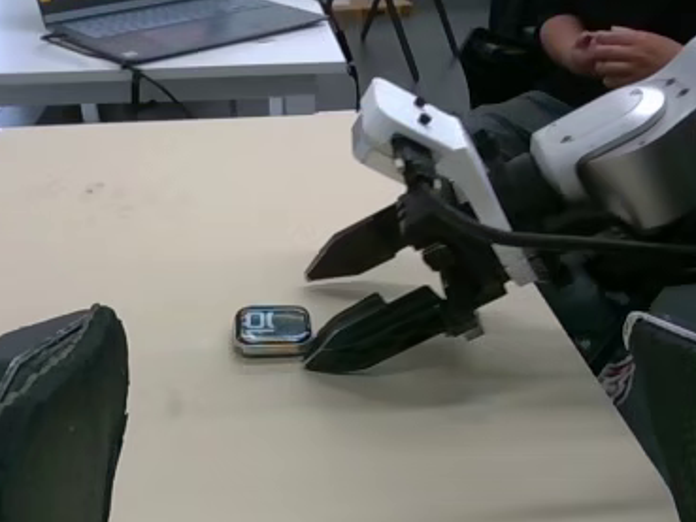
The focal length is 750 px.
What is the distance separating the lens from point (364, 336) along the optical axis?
345 millimetres

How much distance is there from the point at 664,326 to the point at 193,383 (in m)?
0.280

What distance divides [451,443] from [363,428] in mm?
38

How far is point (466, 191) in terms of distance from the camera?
0.321m

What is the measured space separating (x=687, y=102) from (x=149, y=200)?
1.150ft

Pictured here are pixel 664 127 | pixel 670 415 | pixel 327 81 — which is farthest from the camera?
pixel 327 81

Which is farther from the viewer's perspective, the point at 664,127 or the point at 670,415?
the point at 664,127

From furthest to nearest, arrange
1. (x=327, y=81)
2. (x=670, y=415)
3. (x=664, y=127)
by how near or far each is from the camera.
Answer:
(x=327, y=81)
(x=664, y=127)
(x=670, y=415)

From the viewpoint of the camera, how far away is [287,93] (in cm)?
94.4

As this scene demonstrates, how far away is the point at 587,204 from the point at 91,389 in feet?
0.955

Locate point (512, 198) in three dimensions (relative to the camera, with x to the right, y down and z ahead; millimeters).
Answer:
(73, -28, 338)

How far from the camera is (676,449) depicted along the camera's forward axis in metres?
0.091

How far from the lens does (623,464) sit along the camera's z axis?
0.988 ft

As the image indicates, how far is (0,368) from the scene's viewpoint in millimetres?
71

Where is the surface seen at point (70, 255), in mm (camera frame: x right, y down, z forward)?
(-173, -4, 449)

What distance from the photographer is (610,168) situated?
0.319m

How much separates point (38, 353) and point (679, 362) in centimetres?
7.2

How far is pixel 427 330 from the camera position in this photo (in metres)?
0.343

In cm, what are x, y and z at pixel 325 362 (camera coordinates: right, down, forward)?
(-1.2, 4.8, 34.9)

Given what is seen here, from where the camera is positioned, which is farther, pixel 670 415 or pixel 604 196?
pixel 604 196

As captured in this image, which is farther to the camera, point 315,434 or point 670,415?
point 315,434

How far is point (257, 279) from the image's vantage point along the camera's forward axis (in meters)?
0.421

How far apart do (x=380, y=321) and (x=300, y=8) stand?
908 mm
